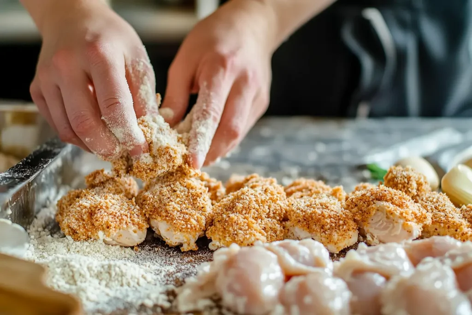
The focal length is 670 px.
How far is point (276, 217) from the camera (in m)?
0.54
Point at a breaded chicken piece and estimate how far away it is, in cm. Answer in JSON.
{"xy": [103, 211], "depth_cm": 52.8}
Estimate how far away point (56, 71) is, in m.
0.57
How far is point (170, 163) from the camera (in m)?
0.54
